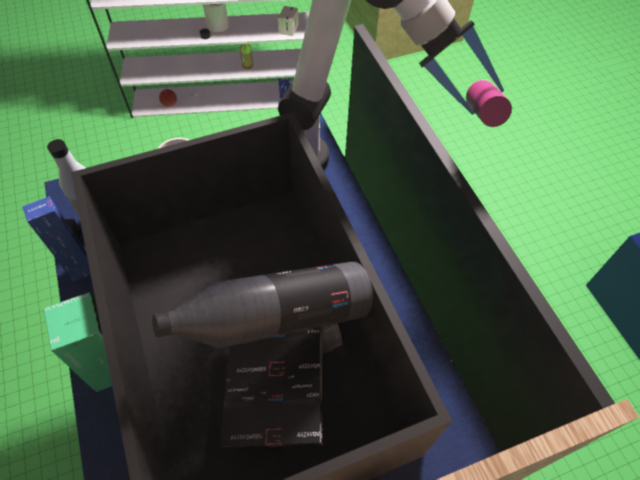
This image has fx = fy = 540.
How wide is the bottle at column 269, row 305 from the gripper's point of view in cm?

~8.4 cm

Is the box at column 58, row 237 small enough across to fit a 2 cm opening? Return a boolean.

false

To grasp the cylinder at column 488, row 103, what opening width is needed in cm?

~5.0 cm

